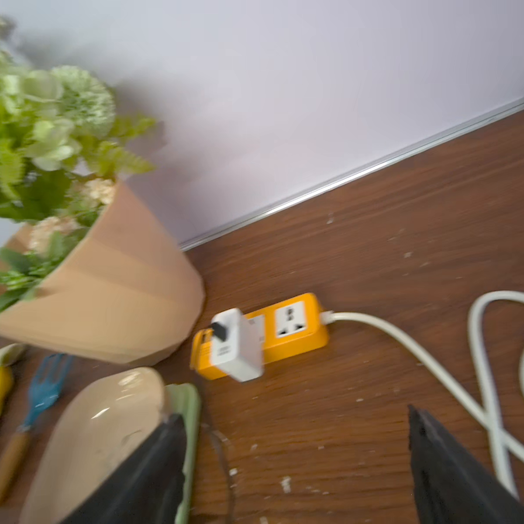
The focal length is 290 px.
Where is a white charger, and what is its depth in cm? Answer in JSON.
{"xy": [235, 341], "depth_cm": 27.3}
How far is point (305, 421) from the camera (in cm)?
28.6
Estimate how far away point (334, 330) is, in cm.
32.5
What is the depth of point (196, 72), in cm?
36.1
